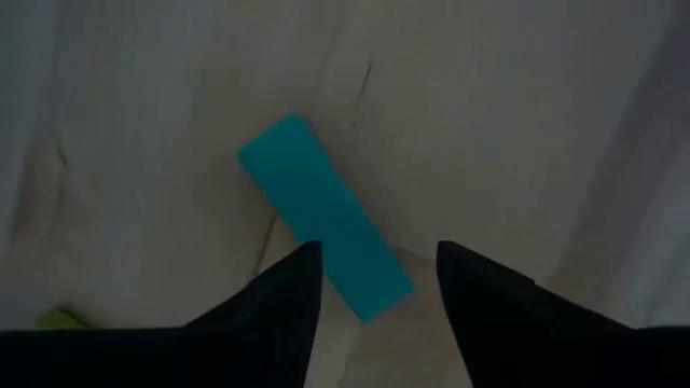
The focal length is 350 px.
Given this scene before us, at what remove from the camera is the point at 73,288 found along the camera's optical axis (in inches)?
5.27

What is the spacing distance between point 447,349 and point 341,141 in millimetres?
96

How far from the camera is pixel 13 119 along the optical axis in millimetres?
123

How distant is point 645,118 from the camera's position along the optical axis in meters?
0.133

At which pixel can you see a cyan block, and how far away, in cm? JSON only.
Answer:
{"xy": [323, 216], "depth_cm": 12.1}

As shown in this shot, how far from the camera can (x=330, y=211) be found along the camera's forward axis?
0.121 meters

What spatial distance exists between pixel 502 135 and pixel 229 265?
0.379 feet

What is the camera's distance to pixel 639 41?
128mm

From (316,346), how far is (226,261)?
5.0 cm

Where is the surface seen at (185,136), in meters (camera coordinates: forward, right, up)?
(0.126, -0.059, 0.022)

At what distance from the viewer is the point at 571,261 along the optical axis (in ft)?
0.464

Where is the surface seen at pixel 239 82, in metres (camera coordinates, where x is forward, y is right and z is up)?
(0.124, -0.038, 0.041)

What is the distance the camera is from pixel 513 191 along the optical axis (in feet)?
0.444

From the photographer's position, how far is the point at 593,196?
137 mm

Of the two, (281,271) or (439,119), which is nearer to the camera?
(281,271)

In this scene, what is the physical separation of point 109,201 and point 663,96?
0.695 feet

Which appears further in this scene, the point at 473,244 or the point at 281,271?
the point at 473,244
